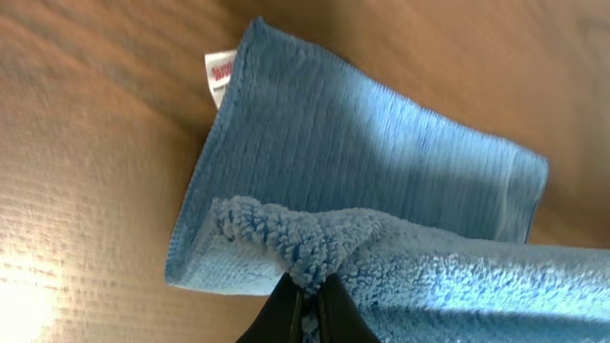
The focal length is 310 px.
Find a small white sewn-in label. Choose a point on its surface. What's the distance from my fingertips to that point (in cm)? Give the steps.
Where the fingertips would meet: at (304, 281), depth ≈ 9.5 cm
Small white sewn-in label: at (219, 61), depth ≈ 15.8 cm
Ahead = object depth - fingertip depth = 15.8 - 9.5 = 6.3 cm
Right of the fingertips ≈ -4.4 cm
Down from the fingertips ≈ -9.0 cm
Distance = √(ahead² + right² + down²) = √(6.3² + (-4.4)² + (-9.0)²) = 11.8 cm
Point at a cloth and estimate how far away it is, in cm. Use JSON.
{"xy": [327, 148], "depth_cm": 18.9}
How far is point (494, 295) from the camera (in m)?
0.155
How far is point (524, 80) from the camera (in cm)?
28.4
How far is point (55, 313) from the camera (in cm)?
13.3
